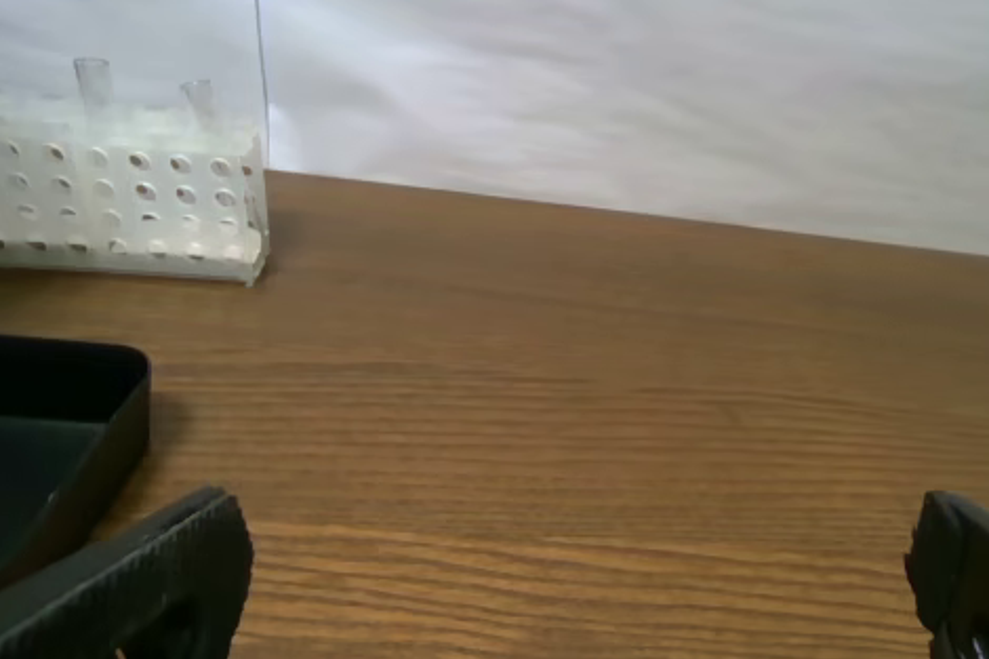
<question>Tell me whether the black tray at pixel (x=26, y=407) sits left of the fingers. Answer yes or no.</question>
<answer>yes</answer>
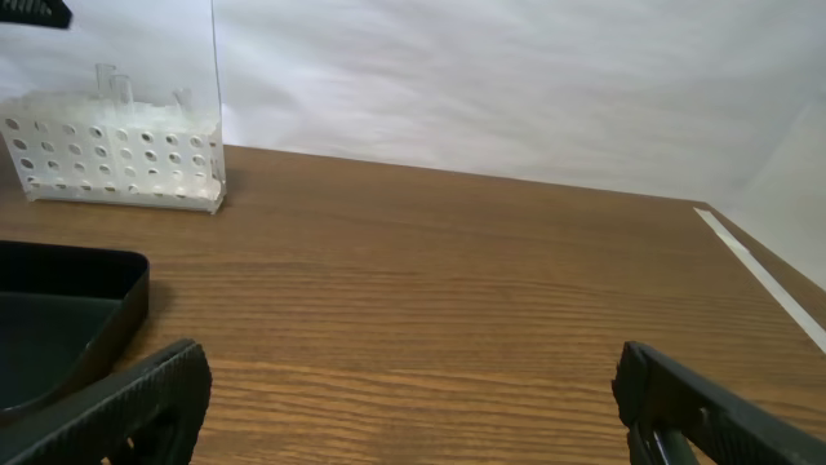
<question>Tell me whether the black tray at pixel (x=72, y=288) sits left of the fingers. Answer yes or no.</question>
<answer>yes</answer>
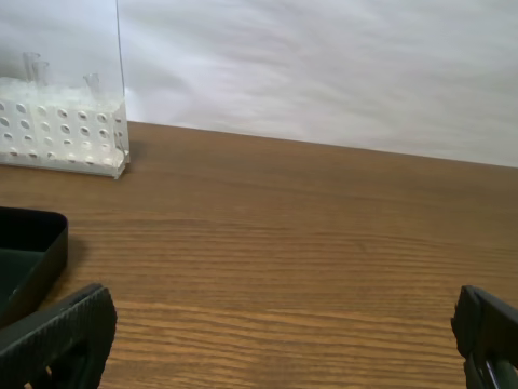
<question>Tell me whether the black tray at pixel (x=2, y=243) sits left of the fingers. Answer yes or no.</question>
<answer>yes</answer>
